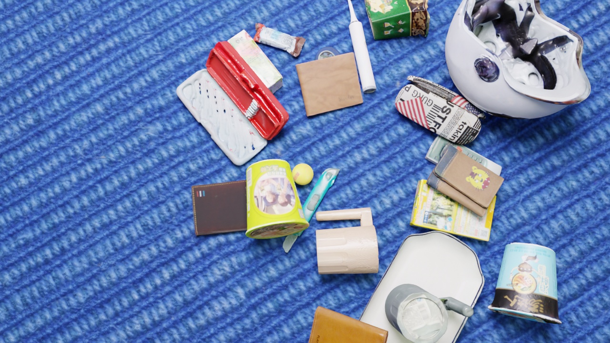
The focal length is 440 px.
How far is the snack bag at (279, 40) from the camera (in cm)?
86.3
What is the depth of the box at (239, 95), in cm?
83.0
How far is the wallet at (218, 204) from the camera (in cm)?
82.1
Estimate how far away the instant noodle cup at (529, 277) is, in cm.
75.2
